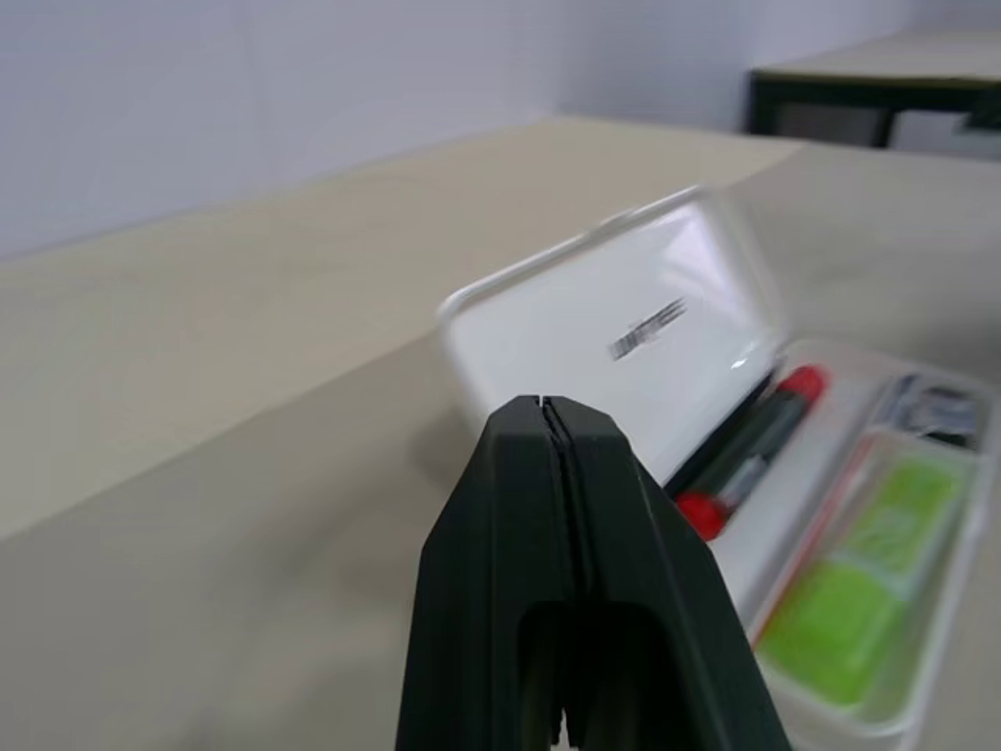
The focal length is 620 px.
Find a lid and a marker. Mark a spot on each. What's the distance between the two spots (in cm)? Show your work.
Lid: at (648, 319), depth ≈ 24.3 cm
Marker: at (731, 476), depth ≈ 21.7 cm
Gap in the image plane ≈ 6.2 cm
Depth gap = 24.3 - 21.7 = 2.6 cm
Total distance = √(gap in the image plane² + depth gap²) = √(6.2² + 2.6²) = 6.7 cm
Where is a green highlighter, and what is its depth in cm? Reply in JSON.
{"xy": [832, 629], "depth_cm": 17.1}
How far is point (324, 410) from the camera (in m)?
0.295
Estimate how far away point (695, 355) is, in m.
0.258
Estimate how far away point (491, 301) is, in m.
0.199
